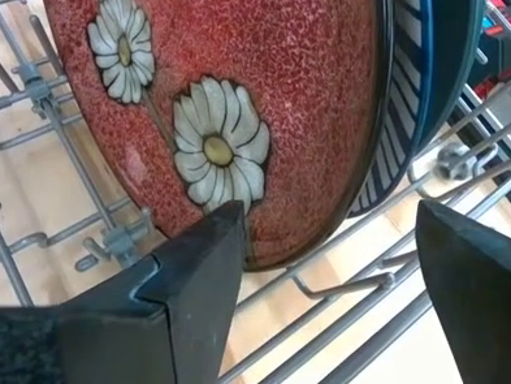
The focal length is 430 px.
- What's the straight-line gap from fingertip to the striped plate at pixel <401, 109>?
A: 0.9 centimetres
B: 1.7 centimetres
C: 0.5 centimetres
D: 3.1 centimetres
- D
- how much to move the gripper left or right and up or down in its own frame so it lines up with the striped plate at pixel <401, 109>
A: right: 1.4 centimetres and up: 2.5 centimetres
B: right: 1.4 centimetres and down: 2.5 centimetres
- A
